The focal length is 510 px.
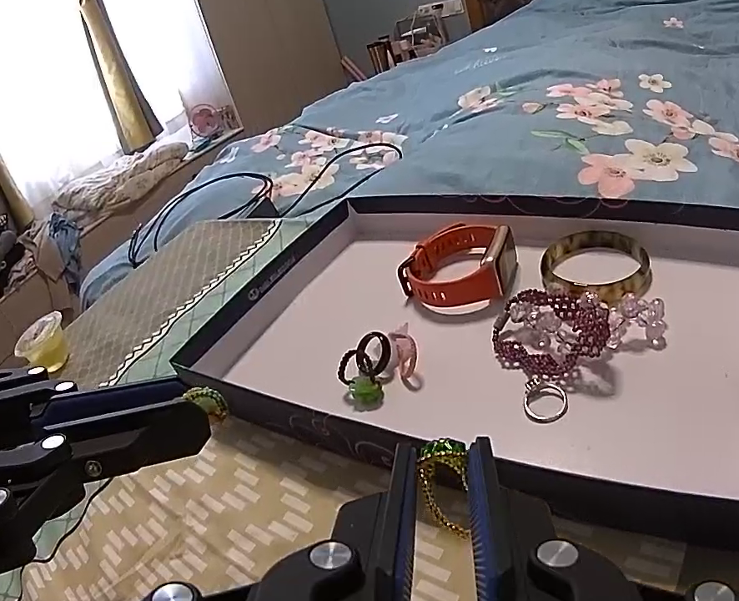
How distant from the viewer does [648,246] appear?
0.264 metres

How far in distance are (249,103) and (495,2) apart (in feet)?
4.274

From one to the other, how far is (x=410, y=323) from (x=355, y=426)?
0.102m

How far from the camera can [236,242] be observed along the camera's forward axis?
0.473m

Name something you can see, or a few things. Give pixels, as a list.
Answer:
- gold chain (442, 473)

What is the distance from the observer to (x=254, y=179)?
0.945 metres

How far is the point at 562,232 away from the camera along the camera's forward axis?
29.8 cm

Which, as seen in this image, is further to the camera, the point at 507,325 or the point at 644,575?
the point at 507,325

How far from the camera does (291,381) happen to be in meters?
0.275

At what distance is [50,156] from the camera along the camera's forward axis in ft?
6.829

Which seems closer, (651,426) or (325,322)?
(651,426)

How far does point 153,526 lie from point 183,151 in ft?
7.762

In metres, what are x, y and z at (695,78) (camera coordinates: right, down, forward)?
(0.584, -0.429, 0.745)

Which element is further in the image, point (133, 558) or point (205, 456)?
point (205, 456)

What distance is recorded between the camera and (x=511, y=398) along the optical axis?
0.216 meters

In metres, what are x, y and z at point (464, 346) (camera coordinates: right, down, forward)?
(0.047, 0.023, 0.253)

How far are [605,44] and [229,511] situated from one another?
1214 mm

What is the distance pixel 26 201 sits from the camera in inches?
77.33
